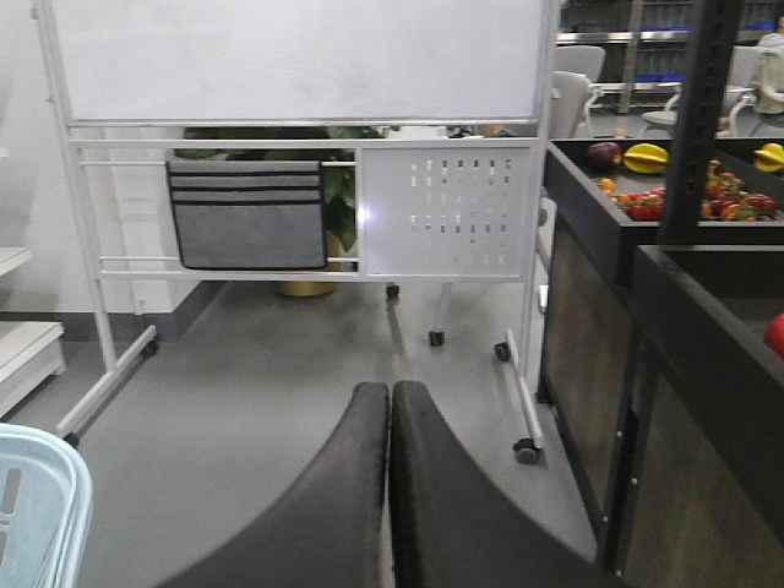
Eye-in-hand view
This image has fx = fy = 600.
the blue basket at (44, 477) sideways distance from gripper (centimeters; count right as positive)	-21.1
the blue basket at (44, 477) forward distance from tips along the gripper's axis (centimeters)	20.9
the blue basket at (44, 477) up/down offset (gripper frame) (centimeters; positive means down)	18.2
